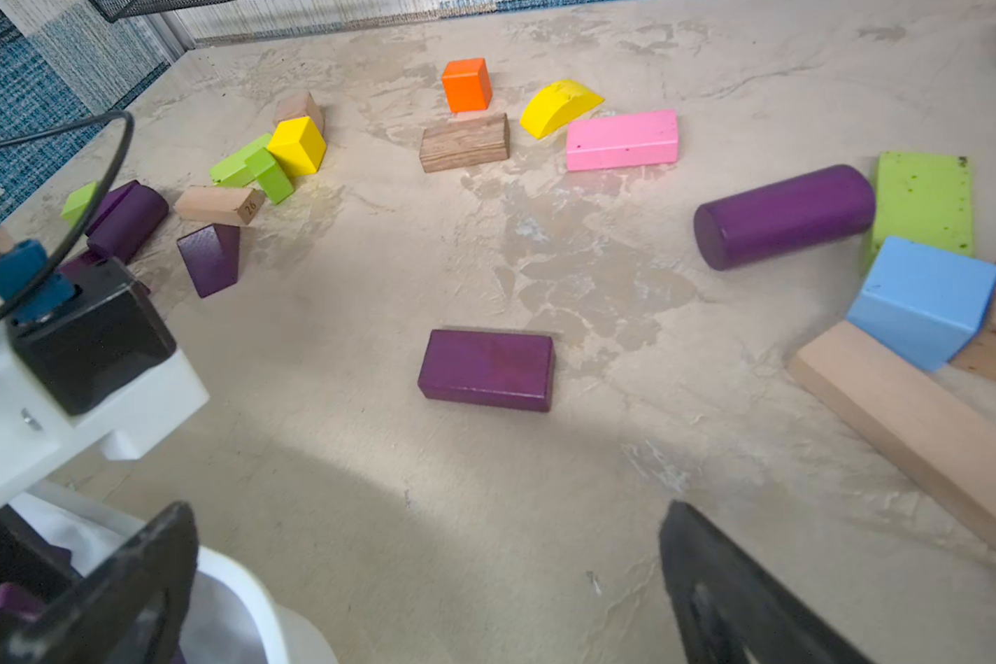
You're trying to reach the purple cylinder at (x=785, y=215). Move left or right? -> Right!
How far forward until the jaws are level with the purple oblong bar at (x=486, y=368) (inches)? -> 4.4 in along the approach axis.
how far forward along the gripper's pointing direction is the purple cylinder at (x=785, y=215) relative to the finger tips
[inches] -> 5.0 in in the pointing direction.
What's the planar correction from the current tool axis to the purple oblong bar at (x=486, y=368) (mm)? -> The gripper should go 24 mm to the right and 45 mm down.
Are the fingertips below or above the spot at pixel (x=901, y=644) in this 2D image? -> The fingertips appear above the spot at pixel (x=901, y=644) in the 2D image.
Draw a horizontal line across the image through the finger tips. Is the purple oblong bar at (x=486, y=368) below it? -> No.
